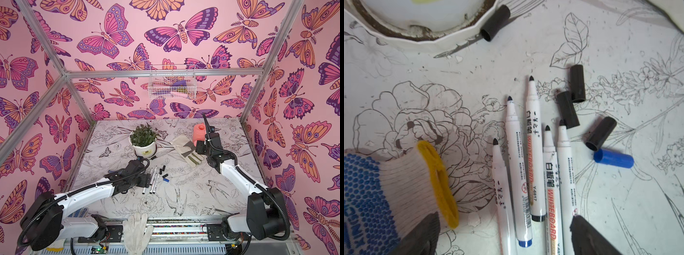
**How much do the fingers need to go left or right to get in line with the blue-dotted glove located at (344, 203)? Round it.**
5in to the left.

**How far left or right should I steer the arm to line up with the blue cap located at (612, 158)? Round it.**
4in to the right, more or less.

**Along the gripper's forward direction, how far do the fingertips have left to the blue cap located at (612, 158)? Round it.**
Estimated 3in.

